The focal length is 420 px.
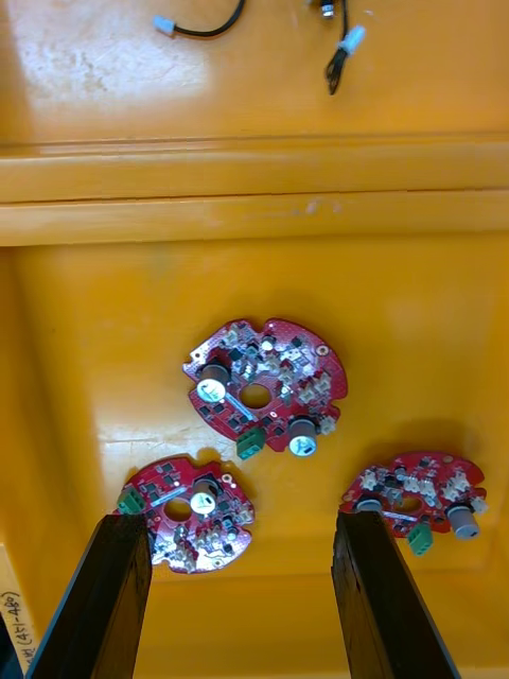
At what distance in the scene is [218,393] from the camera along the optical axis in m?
0.226

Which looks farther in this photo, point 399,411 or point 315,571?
point 315,571

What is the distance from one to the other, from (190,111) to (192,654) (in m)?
0.330

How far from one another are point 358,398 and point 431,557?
0.522ft

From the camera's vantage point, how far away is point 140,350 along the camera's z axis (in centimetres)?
24.1

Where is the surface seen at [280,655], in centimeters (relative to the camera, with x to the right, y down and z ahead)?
(2.4, 21.7, 27.4)

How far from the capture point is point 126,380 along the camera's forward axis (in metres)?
0.249

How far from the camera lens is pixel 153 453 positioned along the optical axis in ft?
0.887

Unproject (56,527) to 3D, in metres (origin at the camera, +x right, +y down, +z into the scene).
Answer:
(-0.119, 0.126, 0.262)

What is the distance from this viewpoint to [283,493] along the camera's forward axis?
28.5cm

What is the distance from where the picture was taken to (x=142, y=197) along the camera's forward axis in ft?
0.484

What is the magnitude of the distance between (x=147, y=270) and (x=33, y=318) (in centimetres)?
7.3

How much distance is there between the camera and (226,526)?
277 mm

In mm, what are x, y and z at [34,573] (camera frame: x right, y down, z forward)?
(-121, 141, 237)

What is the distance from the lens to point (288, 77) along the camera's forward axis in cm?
18.9

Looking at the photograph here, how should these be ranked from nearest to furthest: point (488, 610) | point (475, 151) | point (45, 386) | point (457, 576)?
1. point (475, 151)
2. point (45, 386)
3. point (488, 610)
4. point (457, 576)

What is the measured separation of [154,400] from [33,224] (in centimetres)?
13.4

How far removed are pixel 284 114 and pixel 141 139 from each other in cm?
6.9

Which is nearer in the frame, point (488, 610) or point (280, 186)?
point (280, 186)

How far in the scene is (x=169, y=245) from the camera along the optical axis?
21.6cm

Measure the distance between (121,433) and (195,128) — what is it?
7.21 inches

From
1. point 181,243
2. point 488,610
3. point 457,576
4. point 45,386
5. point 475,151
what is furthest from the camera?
point 457,576
